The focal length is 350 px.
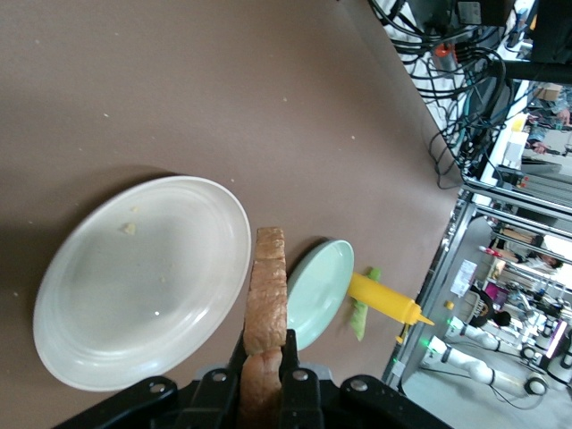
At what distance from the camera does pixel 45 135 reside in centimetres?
21.0

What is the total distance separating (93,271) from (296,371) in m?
0.202

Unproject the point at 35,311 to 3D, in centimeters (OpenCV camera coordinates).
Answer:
(-16.2, 5.9, 21.9)

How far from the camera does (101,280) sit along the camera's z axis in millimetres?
263

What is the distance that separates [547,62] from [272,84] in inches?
32.01

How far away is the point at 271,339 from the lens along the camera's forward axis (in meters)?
0.130

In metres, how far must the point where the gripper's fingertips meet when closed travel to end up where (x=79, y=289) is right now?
0.167

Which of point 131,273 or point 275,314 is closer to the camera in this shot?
point 275,314

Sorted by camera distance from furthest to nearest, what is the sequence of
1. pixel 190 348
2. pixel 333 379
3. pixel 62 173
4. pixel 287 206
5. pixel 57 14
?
pixel 333 379 > pixel 287 206 > pixel 190 348 > pixel 62 173 > pixel 57 14

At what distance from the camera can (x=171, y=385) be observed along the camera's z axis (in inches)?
4.36

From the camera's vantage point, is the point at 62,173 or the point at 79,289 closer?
the point at 62,173

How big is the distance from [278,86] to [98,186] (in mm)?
199

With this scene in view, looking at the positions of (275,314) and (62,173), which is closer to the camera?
(275,314)

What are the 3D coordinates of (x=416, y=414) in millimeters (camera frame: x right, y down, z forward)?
(35, 54, 95)

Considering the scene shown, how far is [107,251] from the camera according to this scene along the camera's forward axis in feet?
0.854

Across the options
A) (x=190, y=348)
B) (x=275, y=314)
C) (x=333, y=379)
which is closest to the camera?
(x=275, y=314)

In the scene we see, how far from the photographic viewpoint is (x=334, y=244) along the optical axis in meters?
0.539

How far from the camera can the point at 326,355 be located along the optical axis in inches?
30.79

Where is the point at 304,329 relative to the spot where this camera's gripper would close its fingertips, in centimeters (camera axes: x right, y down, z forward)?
(3.6, 12.9, 43.2)

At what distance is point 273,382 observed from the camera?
0.382 ft

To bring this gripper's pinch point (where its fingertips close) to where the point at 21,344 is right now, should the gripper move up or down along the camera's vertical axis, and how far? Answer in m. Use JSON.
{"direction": "down", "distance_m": 0.027}

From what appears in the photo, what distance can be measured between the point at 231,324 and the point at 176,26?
0.333 meters

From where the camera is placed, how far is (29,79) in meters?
0.194

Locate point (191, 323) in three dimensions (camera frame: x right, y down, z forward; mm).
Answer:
(-99, 106, 349)

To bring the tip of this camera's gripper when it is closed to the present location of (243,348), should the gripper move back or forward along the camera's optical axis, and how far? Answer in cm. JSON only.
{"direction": "back", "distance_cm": 2.5}

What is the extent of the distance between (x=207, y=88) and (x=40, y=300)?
19.8 cm

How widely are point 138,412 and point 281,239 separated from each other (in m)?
0.116
